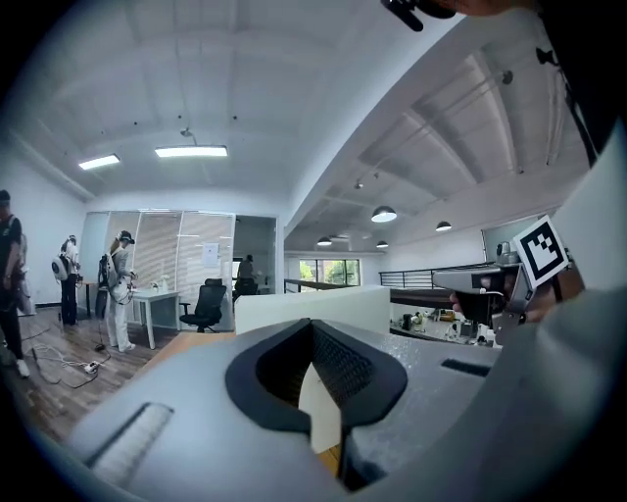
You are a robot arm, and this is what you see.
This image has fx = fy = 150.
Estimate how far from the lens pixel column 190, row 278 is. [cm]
around 229.4cm
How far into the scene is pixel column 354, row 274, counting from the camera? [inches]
around 288.7in
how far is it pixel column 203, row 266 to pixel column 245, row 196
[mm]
around 1684mm
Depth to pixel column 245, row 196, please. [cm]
around 297.3cm
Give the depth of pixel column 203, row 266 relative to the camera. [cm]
around 243.3cm
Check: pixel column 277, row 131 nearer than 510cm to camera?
yes
